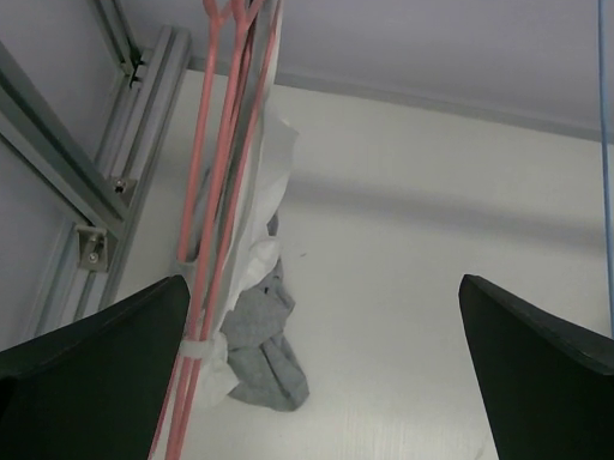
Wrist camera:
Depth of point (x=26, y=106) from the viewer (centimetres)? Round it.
35 cm
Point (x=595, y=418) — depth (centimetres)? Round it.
7 cm
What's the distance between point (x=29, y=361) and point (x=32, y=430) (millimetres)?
13 mm
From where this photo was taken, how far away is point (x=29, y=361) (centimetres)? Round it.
8 cm
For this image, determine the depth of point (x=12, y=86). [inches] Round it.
13 in
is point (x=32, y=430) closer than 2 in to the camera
No
